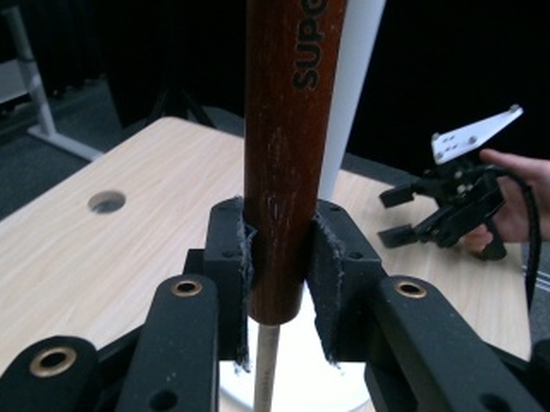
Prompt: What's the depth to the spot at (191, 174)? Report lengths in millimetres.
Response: 577 mm.

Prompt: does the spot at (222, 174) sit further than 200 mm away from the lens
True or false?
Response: True.

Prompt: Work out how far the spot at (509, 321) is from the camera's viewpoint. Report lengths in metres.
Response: 0.433 m.

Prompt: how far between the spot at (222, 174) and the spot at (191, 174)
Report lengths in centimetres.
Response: 4.8 cm.

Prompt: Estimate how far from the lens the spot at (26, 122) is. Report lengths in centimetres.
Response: 202.5 cm.

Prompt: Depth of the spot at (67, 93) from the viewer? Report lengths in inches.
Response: 93.0 in.

